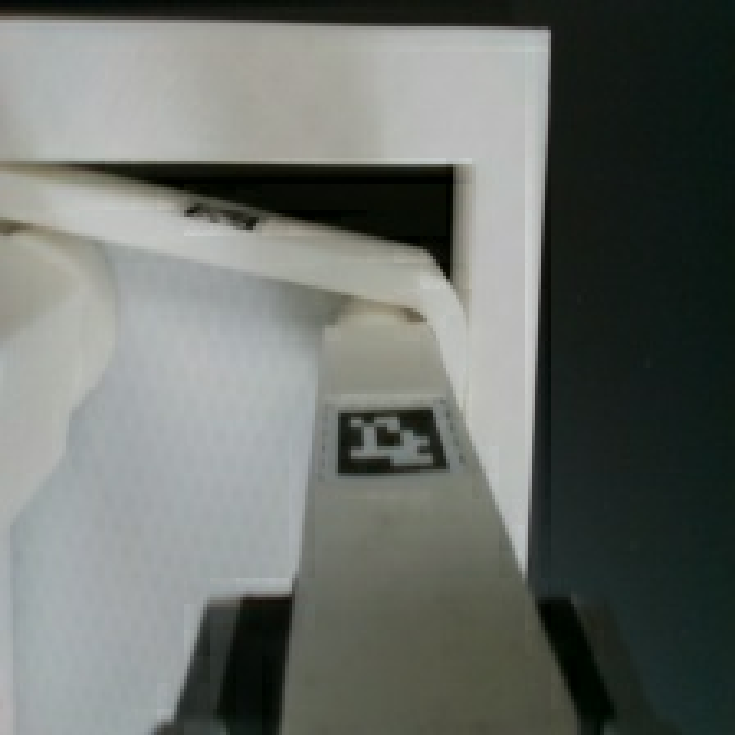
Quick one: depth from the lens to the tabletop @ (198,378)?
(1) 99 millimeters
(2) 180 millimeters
(2) 180 millimeters
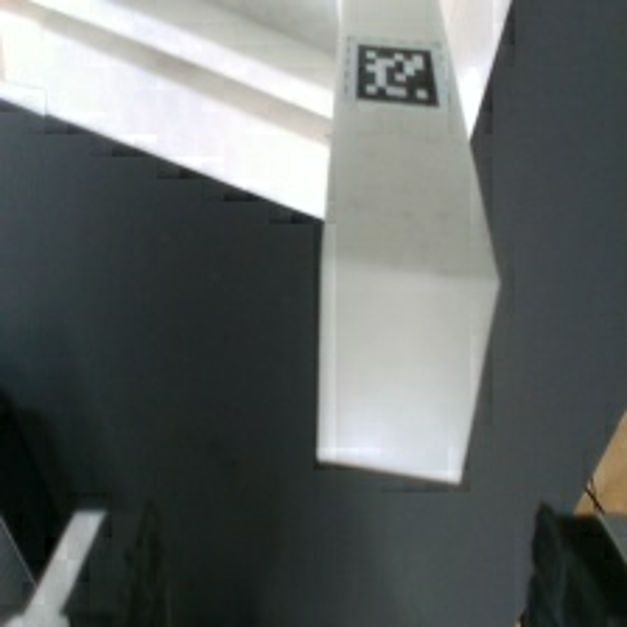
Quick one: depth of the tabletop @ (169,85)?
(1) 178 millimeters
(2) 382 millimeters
(1) 178 millimeters
